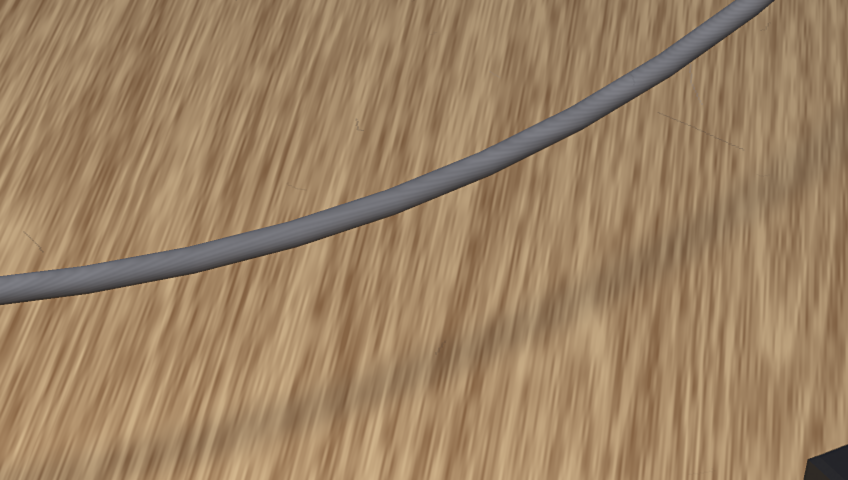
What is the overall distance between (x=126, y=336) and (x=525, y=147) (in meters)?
0.275

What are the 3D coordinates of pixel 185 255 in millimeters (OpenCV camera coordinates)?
(-47, 3, 519)

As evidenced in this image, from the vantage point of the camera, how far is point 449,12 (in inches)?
38.45

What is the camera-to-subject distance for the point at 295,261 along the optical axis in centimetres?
84.0

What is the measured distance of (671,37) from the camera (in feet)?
3.195

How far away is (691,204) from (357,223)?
1.181 feet

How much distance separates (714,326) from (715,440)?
0.057 metres

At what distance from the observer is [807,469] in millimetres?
758

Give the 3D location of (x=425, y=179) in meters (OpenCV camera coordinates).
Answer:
(0.000, -0.013, 0.546)

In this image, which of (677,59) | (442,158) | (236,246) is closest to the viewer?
(236,246)

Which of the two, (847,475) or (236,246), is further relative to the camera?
(847,475)

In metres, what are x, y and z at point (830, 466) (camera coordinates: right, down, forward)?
(0.117, 0.065, 0.752)

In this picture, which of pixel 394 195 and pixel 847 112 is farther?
pixel 847 112

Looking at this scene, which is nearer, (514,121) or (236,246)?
(236,246)

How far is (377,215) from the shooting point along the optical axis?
1.775 ft

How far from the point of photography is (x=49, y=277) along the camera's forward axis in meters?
0.503

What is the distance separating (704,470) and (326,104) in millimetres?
221

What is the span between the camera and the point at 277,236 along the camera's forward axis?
53.0cm

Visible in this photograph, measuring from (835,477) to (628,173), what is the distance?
7.06 inches

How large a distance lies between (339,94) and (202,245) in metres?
0.405

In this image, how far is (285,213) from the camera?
0.861 meters

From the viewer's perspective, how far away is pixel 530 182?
2.911ft

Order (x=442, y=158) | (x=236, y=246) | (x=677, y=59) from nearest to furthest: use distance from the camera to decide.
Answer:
(x=236, y=246) < (x=677, y=59) < (x=442, y=158)
